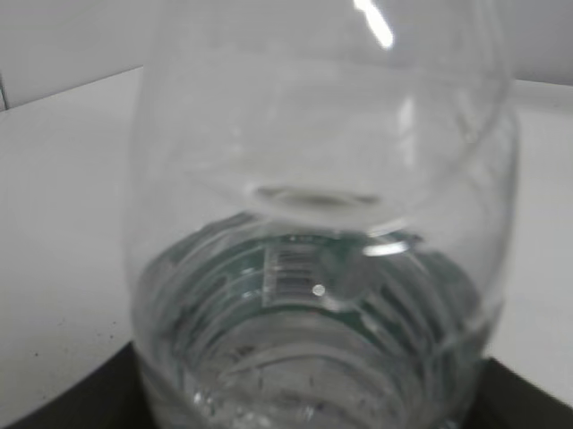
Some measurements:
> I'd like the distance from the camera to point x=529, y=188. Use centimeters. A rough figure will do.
Approximately 29 cm
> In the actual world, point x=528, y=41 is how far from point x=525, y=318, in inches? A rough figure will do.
Approximately 17 in
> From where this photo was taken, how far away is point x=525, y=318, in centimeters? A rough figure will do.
Approximately 18 cm
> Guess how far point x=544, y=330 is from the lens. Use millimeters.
Approximately 172 mm
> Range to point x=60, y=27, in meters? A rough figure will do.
Approximately 0.40 m
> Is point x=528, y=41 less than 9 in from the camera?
No
